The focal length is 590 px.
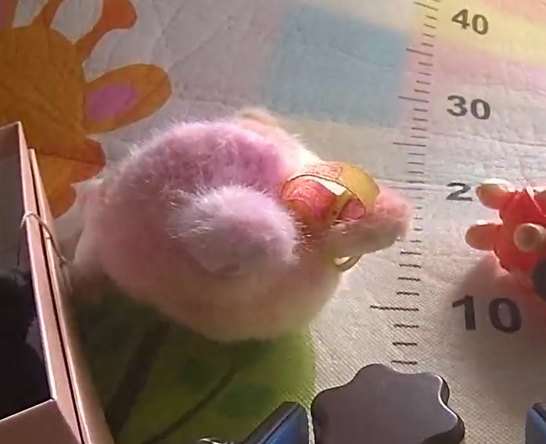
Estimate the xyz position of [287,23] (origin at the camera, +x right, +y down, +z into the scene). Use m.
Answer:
(0.006, -0.142, 0.407)

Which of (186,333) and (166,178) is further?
(186,333)

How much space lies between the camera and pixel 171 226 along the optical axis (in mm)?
177

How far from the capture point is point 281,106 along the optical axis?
0.39m

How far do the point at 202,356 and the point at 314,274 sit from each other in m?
0.07

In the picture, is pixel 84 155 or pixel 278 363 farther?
pixel 84 155

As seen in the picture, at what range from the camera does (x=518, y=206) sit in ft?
0.71

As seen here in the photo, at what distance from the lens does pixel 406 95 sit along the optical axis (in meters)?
0.39

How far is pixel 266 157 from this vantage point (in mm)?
186

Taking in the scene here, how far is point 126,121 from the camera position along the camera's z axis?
377mm

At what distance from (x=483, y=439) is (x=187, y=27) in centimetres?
33.1

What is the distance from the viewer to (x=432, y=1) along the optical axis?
1.417 feet

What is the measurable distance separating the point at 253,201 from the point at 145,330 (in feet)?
0.33

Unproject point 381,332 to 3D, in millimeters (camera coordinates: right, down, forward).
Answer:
(42, 43, 225)

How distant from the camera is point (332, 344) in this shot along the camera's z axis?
0.733 feet

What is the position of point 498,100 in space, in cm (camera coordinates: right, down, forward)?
(15.4, -8.8, 38.5)

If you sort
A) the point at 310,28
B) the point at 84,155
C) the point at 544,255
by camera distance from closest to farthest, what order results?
the point at 544,255, the point at 84,155, the point at 310,28

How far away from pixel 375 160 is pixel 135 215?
0.19m

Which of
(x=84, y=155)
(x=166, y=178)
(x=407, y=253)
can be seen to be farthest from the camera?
(x=84, y=155)

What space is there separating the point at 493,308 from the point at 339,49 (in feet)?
0.81

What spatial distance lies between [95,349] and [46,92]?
215 mm

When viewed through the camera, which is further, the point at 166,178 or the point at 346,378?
the point at 346,378

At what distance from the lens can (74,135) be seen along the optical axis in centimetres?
37.2
